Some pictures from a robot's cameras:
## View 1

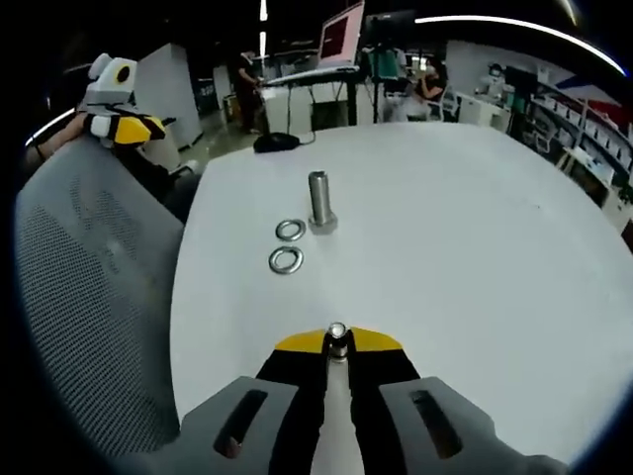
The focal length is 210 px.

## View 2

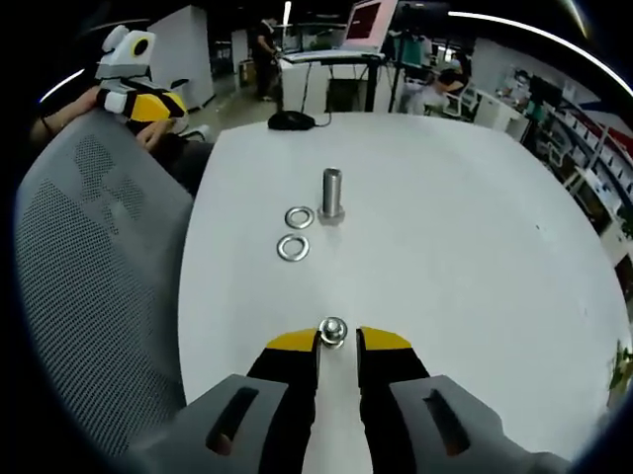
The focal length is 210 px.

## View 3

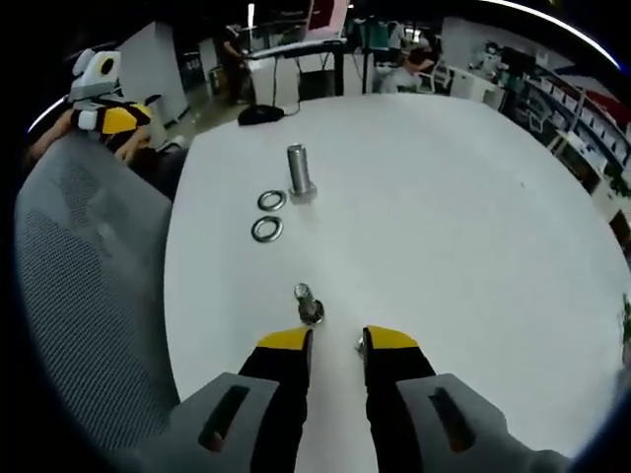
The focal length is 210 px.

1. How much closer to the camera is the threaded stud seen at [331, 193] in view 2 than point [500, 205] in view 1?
4.0 centimeters
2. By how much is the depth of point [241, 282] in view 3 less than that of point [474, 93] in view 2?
200.2 centimeters
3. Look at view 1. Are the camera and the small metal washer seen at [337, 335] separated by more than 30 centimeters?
no
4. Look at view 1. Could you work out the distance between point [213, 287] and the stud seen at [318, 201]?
about 14.3 centimeters
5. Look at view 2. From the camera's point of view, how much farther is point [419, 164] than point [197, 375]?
about 21.8 centimeters
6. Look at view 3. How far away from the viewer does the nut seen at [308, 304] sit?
about 12.3 centimeters
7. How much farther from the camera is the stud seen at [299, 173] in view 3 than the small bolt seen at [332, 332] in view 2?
9.6 centimeters
